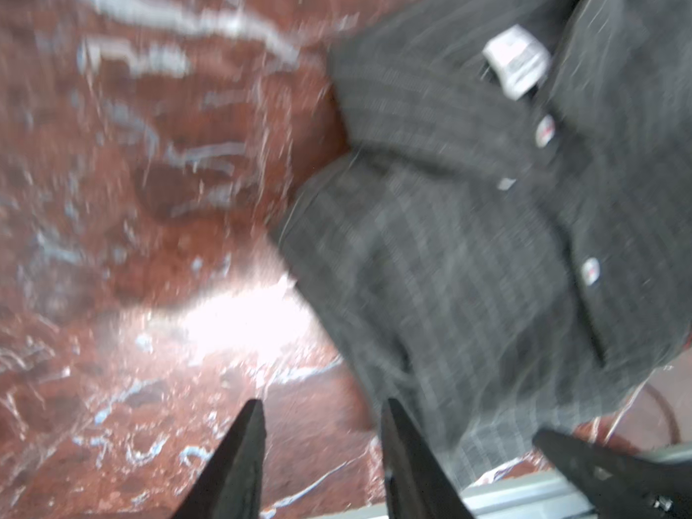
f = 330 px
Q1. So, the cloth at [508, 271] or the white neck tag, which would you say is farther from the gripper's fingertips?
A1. white neck tag

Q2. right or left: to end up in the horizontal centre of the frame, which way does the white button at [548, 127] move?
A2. left

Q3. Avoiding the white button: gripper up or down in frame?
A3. down

